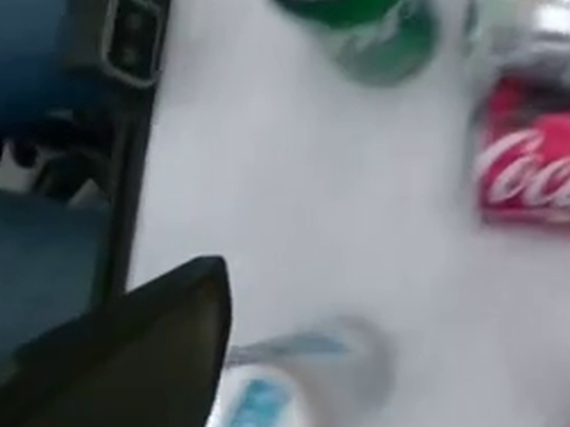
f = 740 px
What depth would a depth sensor at the camera report for the blue-topped can at column 269, row 409?
A: 0.165 meters
B: 0.253 meters
Answer: B
Need depth of the spot at column 509, row 126 from the camera.
A: 0.549 meters
B: 0.160 meters
C: 0.296 meters
D: 0.087 meters
Answer: C
Which of the spot at column 239, row 389 or the spot at column 162, row 137 is the shorter distance from the camera?
A: the spot at column 239, row 389
B: the spot at column 162, row 137
Answer: A
Guess how far the spot at column 496, row 123 is from the lens.
A: 0.646 meters
B: 0.300 meters
C: 0.139 meters
D: 0.065 meters
Answer: B
Is the separation between the spot at column 375, row 278 and the camera under 0.2 meters?
A: Yes
B: No
Answer: B
